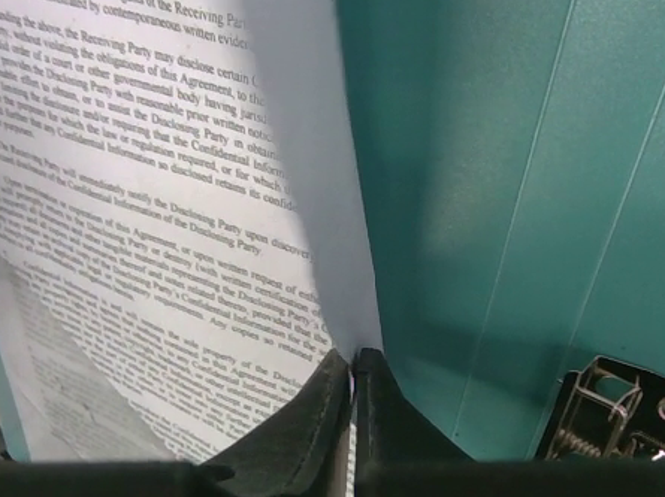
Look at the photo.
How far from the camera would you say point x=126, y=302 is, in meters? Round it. Around 0.21 meters.
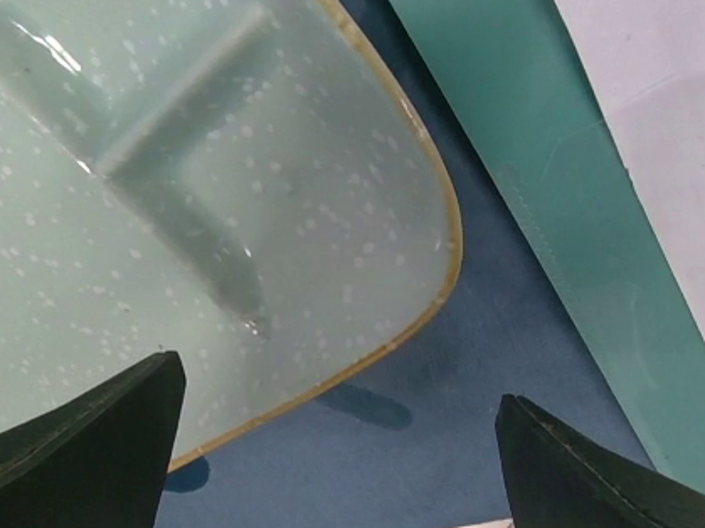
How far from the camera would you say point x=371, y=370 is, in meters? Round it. Around 0.18 meters.
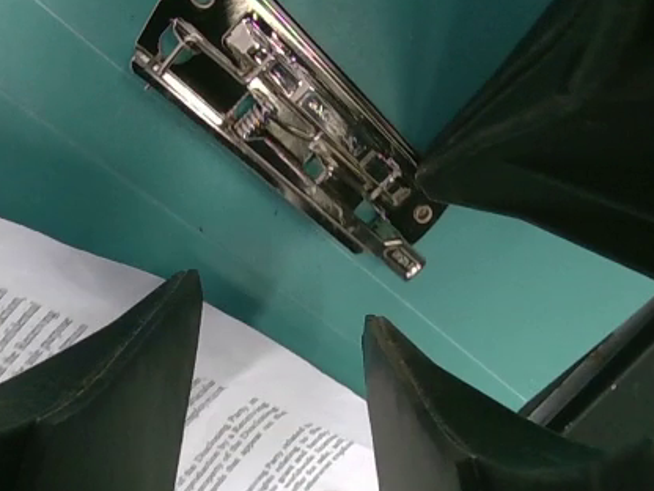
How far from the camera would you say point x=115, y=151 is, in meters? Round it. Around 0.14 meters.
